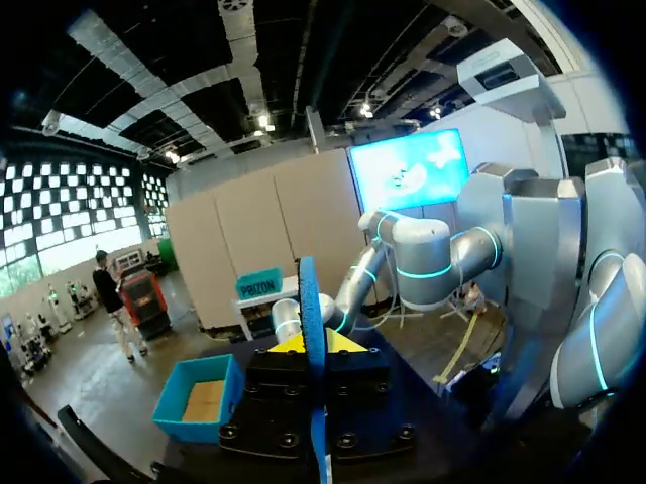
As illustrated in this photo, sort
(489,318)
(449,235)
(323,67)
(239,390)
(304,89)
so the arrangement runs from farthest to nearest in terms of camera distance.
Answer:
(304,89)
(323,67)
(489,318)
(239,390)
(449,235)

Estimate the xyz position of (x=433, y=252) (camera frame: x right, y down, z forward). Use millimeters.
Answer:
(207, 10, 356)

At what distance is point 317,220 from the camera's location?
7.267 feet

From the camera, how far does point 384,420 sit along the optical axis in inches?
2.06

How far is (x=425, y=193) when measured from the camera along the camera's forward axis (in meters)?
1.683

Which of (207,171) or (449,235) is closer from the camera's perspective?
(449,235)

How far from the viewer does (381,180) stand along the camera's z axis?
1821 mm

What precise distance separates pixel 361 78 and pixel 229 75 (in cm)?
338.9

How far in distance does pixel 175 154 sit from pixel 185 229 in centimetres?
604.7

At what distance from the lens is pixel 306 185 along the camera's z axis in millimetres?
2143

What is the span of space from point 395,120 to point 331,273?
7.230 m

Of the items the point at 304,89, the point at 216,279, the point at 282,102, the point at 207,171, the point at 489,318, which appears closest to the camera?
the point at 489,318

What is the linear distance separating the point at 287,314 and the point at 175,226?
2437mm

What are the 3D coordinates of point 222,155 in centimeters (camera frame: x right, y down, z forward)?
(-371.3, -343.4, 689.2)

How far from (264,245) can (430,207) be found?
199.0 cm

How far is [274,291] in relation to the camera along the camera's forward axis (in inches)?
73.16

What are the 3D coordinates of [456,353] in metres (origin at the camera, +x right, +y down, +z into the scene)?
(1.130, 0.889, 1.357)

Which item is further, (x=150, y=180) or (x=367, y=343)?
(x=150, y=180)

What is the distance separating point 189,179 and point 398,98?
8.190m

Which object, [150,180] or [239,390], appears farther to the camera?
[150,180]

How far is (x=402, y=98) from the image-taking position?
536.2 centimetres

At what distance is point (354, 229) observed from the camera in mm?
2222

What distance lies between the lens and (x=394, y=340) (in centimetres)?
180.7
